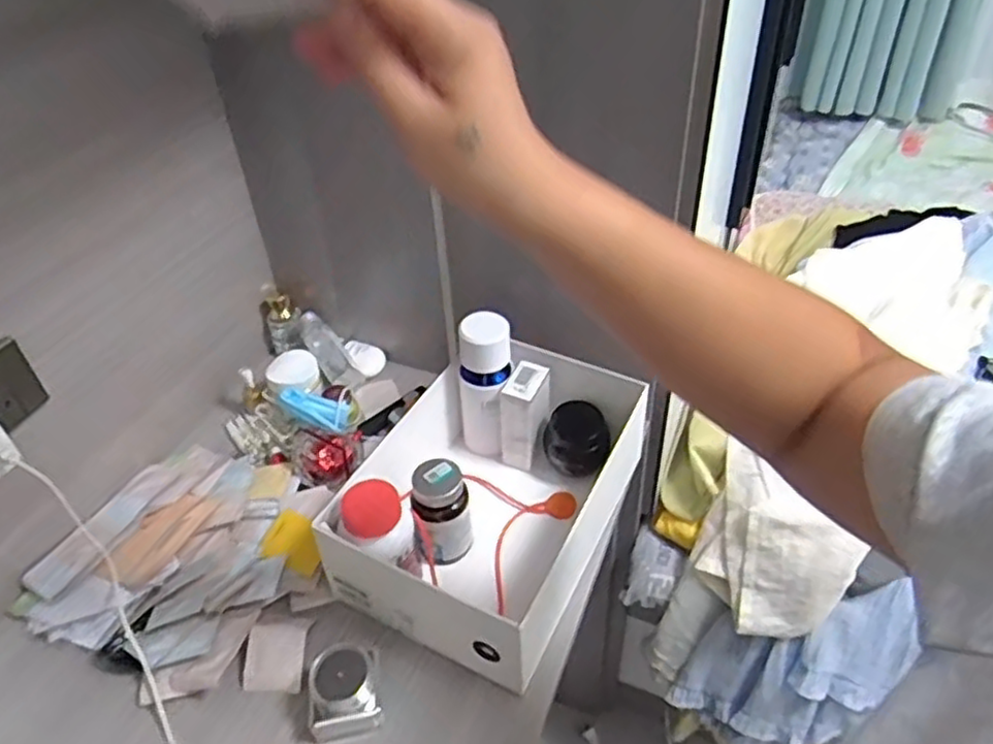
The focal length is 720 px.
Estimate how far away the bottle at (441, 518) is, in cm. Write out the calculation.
Edges: (437, 458), (446, 565)
True span ≈ 10.3 cm
Apparent span = √((446 − 437)² + (565 − 458)²) = 107 px
Distance = focal length × true span ÷ apparent span = 720 × 10.3 ÷ 107 = 69.3 cm
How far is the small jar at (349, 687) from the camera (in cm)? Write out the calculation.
Edges: (344, 644), (344, 739)
True span ≈ 7.9 cm
Apparent span = 739 − 644 = 95 px
Distance = focal length × true span ÷ apparent span = 720 × 7.9 ÷ 95 = 59.9 cm
